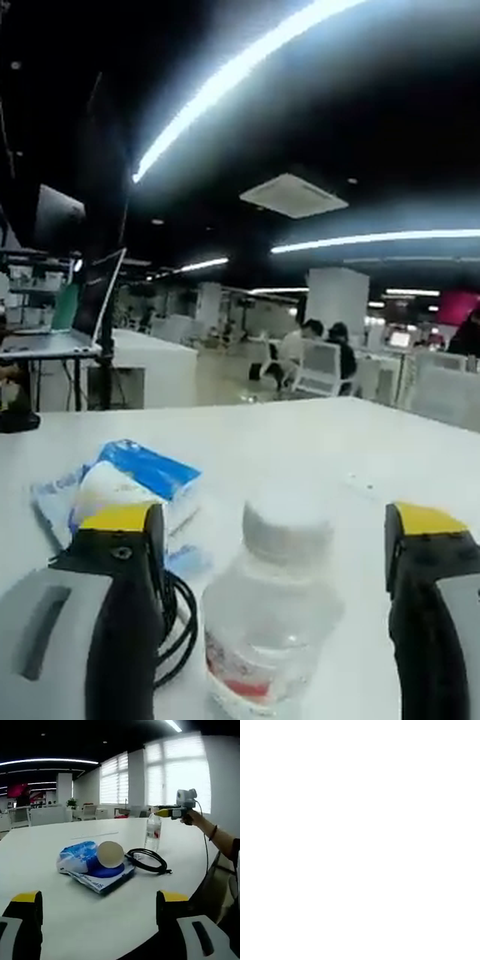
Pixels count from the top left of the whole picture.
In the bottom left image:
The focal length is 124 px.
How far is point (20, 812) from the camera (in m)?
1.96
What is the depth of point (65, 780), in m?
5.45
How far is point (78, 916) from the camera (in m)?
0.18
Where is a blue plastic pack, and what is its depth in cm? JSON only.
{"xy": [77, 856], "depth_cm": 29.7}
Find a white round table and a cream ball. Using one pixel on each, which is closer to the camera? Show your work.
White round table: at (35, 862), depth ≈ 37.0 cm
Cream ball: at (111, 854), depth ≈ 31.9 cm
Depths: 31.9 < 37.0
Closer to the camera: cream ball
